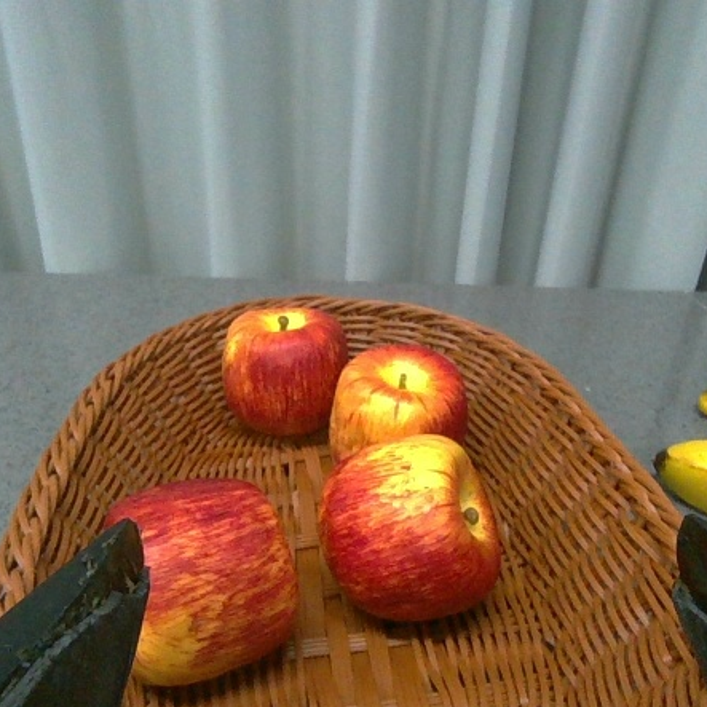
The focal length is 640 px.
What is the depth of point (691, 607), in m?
0.095
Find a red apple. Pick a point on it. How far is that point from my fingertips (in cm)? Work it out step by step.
Where the fingertips would meet: at (396, 526), depth ≈ 10.2 cm
Red apple: at (286, 355), depth ≈ 31.7 cm
Ahead = object depth − fingertip depth = 31.7 − 10.2 = 21.5 cm
Right of the fingertips ≈ -3.6 cm
Down from the fingertips ≈ -4.0 cm
Total distance = √(ahead² + right² + down²) = √(21.5² + (-3.6)² + (-4.0)²) = 22.2 cm
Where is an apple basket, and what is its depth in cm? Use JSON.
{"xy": [570, 669], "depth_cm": 23.0}
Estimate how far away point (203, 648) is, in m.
0.203
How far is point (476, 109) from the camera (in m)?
0.557
